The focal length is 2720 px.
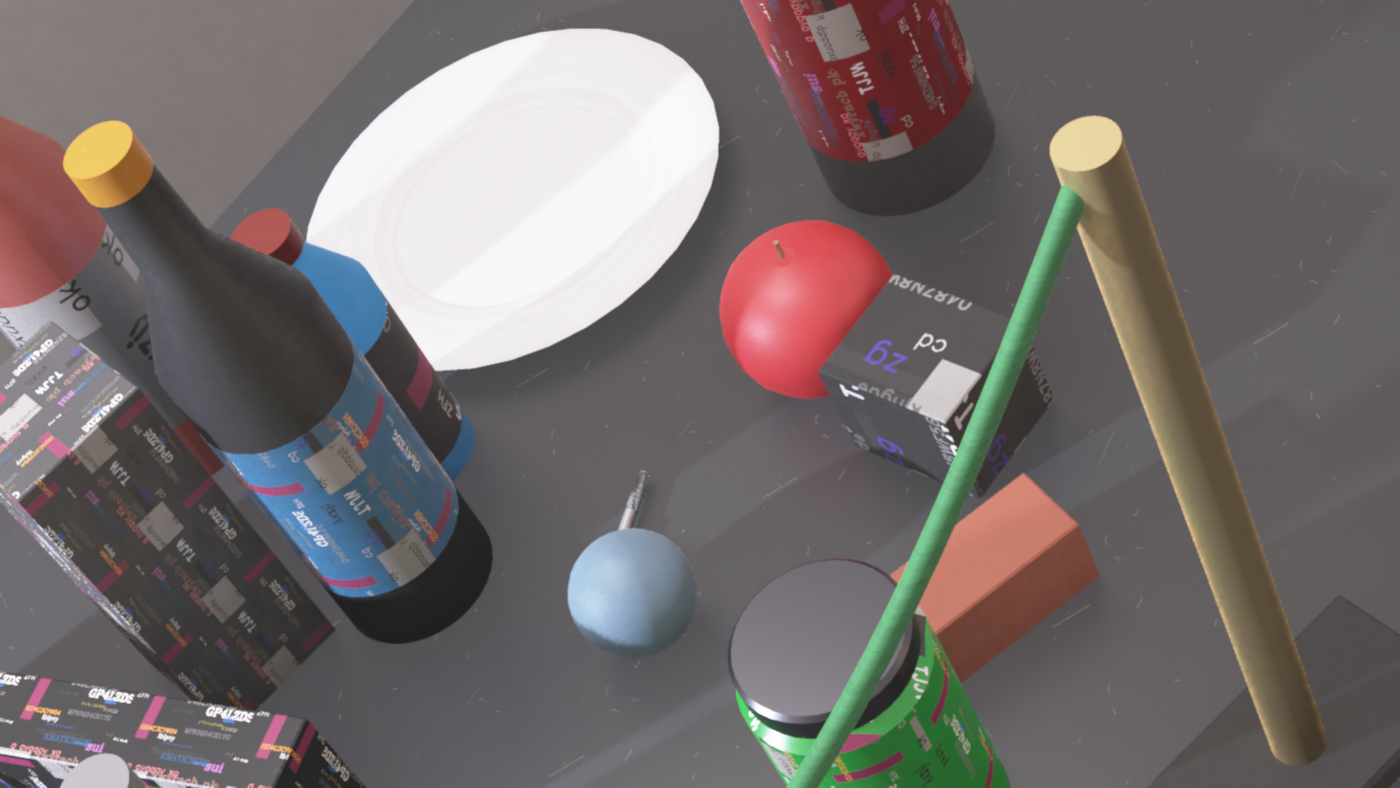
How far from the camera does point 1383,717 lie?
1040 millimetres

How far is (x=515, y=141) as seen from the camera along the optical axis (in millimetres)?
1436

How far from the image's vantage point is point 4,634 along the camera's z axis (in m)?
1.349

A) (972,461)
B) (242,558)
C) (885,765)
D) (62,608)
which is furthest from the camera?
(62,608)

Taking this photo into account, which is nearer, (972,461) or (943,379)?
(972,461)

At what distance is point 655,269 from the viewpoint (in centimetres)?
132.6

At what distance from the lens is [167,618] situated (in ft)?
3.937

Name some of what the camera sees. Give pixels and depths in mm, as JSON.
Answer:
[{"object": "box", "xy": [146, 527], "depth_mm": 1171}, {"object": "block", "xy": [1004, 574], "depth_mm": 1112}]

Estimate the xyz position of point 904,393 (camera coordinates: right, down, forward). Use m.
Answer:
(0.088, 0.000, 1.165)

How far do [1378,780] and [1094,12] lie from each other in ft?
1.541

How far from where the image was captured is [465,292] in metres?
1.378

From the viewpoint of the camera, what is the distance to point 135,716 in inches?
45.95

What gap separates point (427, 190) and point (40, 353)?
31.3 cm

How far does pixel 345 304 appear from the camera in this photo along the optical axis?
48.08 inches

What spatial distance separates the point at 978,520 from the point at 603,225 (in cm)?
32.2

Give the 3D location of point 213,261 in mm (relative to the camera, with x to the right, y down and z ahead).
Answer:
(-197, -54, 1099)

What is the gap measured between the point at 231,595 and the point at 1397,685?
0.510m

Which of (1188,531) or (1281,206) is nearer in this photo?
(1188,531)
